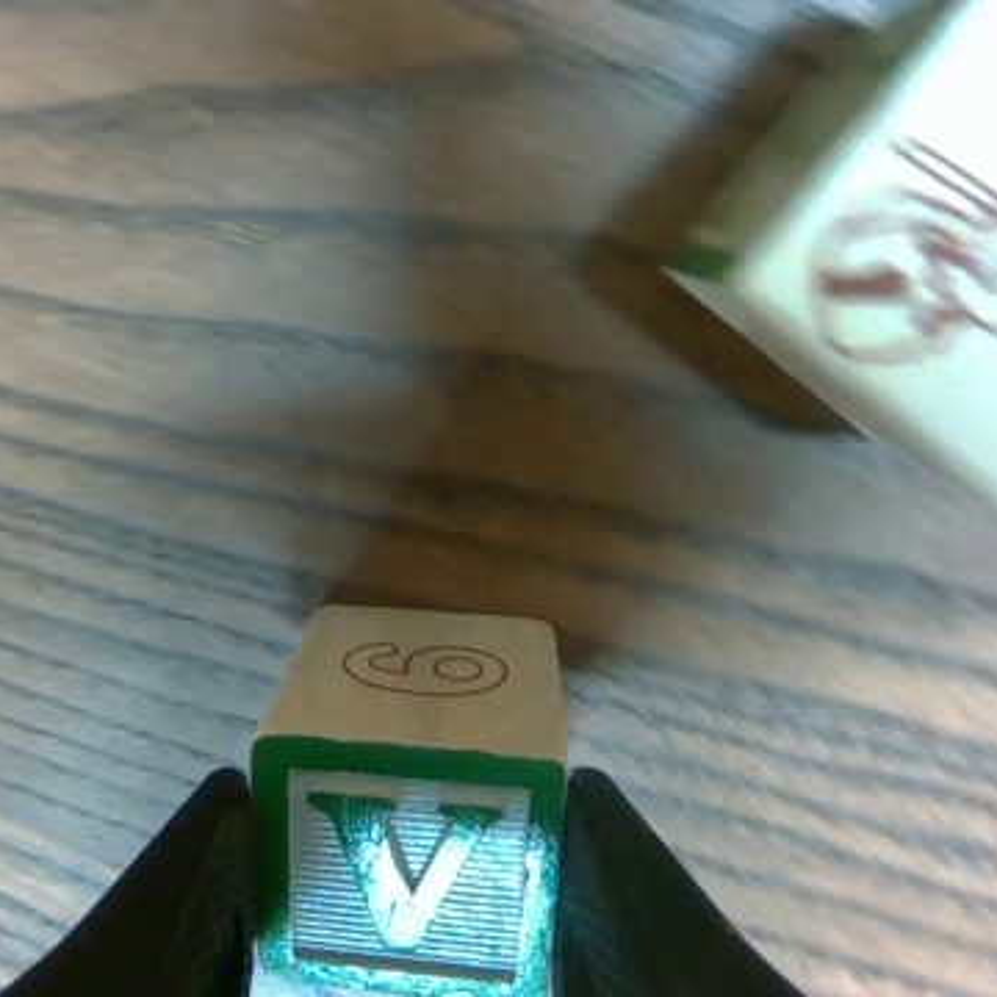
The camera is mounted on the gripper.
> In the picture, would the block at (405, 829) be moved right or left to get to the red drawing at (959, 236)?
right
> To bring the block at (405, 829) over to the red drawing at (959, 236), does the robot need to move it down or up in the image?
up
